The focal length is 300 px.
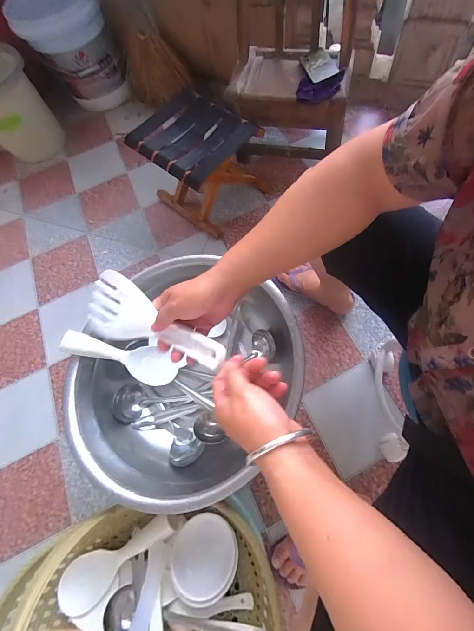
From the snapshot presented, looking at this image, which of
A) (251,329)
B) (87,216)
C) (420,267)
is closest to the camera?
(420,267)

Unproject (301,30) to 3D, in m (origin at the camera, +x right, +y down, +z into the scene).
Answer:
(0.223, -0.970, 0.853)

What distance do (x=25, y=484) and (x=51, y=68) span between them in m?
1.271

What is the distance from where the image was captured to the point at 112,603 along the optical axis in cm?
54.7

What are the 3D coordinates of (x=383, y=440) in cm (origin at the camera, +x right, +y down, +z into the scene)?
(32.7, 26.0, 66.1)

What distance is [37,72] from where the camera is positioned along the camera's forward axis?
1.026 meters

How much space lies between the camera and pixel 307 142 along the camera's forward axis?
3.241ft

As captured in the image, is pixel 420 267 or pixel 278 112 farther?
pixel 278 112

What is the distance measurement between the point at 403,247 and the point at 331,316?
398mm

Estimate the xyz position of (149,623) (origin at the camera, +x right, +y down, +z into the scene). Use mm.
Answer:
(-115, 438, 536)

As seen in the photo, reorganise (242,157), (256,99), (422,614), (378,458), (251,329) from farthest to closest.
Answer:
(242,157) > (256,99) > (378,458) > (251,329) > (422,614)

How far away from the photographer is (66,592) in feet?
1.870

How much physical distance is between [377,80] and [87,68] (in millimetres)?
1058

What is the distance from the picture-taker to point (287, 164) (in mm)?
944

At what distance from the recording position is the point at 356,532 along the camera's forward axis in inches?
9.53

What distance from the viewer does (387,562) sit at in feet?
0.758

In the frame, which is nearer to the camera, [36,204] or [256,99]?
[256,99]

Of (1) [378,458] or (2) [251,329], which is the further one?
(1) [378,458]

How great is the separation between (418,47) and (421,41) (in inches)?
0.85

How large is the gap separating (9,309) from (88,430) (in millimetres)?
689

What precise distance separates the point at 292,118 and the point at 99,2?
893 millimetres

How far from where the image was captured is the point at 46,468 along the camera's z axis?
2.696 ft

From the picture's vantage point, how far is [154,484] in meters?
0.500
